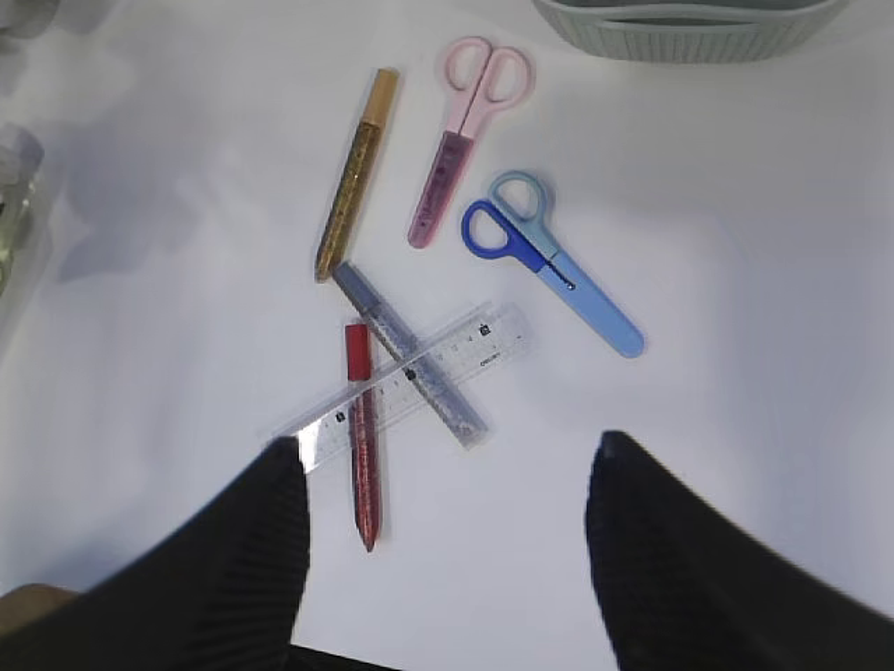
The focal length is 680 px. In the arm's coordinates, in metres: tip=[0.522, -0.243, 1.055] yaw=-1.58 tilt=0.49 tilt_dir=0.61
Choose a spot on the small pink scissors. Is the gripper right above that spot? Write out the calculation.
Small pink scissors: at (472, 104)
Going straight down, the gripper lands at: (578, 338)
Error right in the picture ≈ -0.061 m
Error up in the picture ≈ 0.134 m
Picture right, in the arm's axes = (cos(yaw), sin(yaw)) = (cos(-1.58), sin(-1.58)) = (-0.009, -1.000)
Picture up, in the arm's axes = (-sin(yaw), cos(yaw)) = (1.000, -0.009)
Move = error right * picture right + error up * picture up = -0.061 * (-0.009, -1.000) + 0.134 * (1.000, -0.009) = (0.135, 0.060) m
New position = tip + move = (0.522, -0.243) + (0.135, 0.060) = (0.657, -0.183) m
Length of the move = sqrt(0.135^2 + 0.060^2) = 0.148 m
Lined up (within 0.02 m)? 0.148 >= 0.02, so no
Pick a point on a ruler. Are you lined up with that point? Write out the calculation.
Ruler: at (485, 338)
Going straight down, the gripper lands at: (578, 338)
Error right in the picture ≈ -0.050 m
Error up in the picture ≈ 0.001 m
Picture right, in the arm's axes = (cos(yaw), sin(yaw)) = (cos(-1.58), sin(-1.58)) = (-0.009, -1.000)
Picture up, in the arm's axes = (-sin(yaw), cos(yaw)) = (1.000, -0.009)
Move = error right * picture right + error up * picture up = -0.050 * (-0.009, -1.000) + 0.001 * (1.000, -0.009) = (0.001, 0.050) m
New position = tip + move = (0.522, -0.243) + (0.001, 0.050) = (0.523, -0.193) m
Length of the move = sqrt(0.001^2 + 0.050^2) = 0.050 m
Lined up (within 0.02 m)? 0.050 >= 0.02, so no
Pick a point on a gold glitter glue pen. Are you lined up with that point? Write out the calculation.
Gold glitter glue pen: at (370, 129)
Going straight down, the gripper lands at: (578, 338)
Error right in the picture ≈ -0.120 m
Error up in the picture ≈ 0.122 m
Picture right, in the arm's axes = (cos(yaw), sin(yaw)) = (cos(-1.58), sin(-1.58)) = (-0.009, -1.000)
Picture up, in the arm's axes = (-sin(yaw), cos(yaw)) = (1.000, -0.009)
Move = error right * picture right + error up * picture up = -0.120 * (-0.009, -1.000) + 0.122 * (1.000, -0.009) = (0.123, 0.119) m
New position = tip + move = (0.522, -0.243) + (0.123, 0.119) = (0.645, -0.124) m
Length of the move = sqrt(0.123^2 + 0.119^2) = 0.171 m
Lined up (within 0.02 m)? 0.171 >= 0.02, so no
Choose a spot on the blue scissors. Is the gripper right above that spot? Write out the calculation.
Blue scissors: at (532, 245)
Going straight down, the gripper lands at: (578, 338)
Error right in the picture ≈ -0.024 m
Error up in the picture ≈ 0.052 m
Picture right, in the arm's axes = (cos(yaw), sin(yaw)) = (cos(-1.58), sin(-1.58)) = (-0.009, -1.000)
Picture up, in the arm's axes = (-sin(yaw), cos(yaw)) = (1.000, -0.009)
Move = error right * picture right + error up * picture up = -0.024 * (-0.009, -1.000) + 0.052 * (1.000, -0.009) = (0.052, 0.024) m
New position = tip + move = (0.522, -0.243) + (0.052, 0.024) = (0.574, -0.219) m
Length of the move = sqrt(0.052^2 + 0.024^2) = 0.057 m
Lined up (within 0.02 m)? 0.057 >= 0.02, so no
